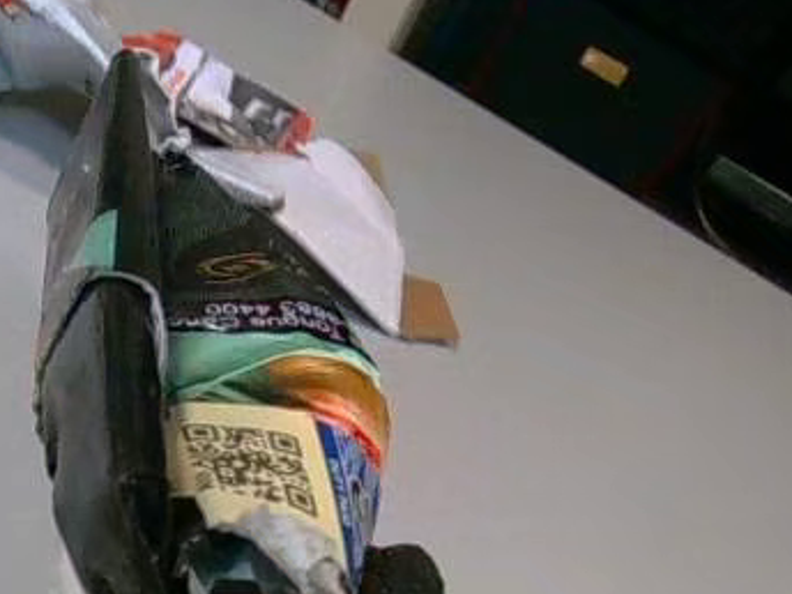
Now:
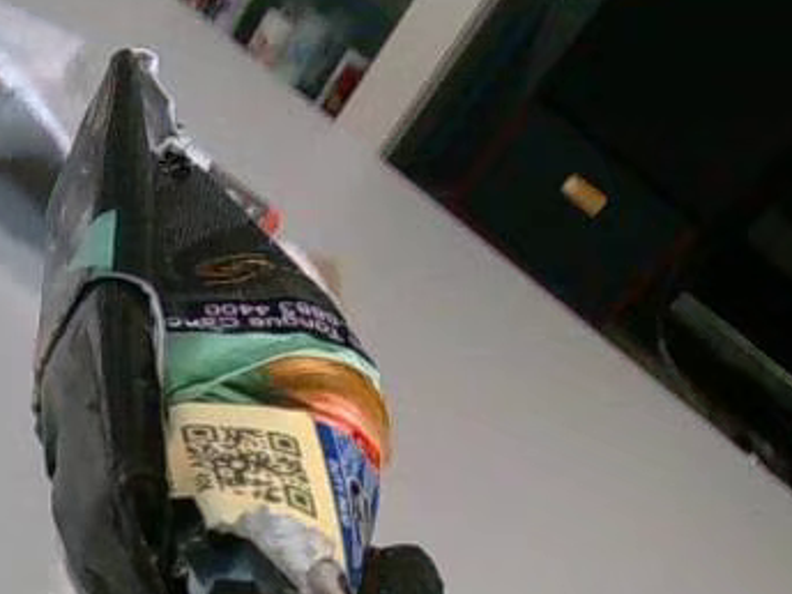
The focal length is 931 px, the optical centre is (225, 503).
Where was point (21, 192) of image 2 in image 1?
[58, 122]
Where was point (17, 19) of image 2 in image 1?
out of view
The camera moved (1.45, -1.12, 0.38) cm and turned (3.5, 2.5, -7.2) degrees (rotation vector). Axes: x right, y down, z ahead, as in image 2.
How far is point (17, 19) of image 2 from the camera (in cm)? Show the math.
Match in image 1: out of view, so can't triangulate
Depth by eye ≈ 34.9 cm
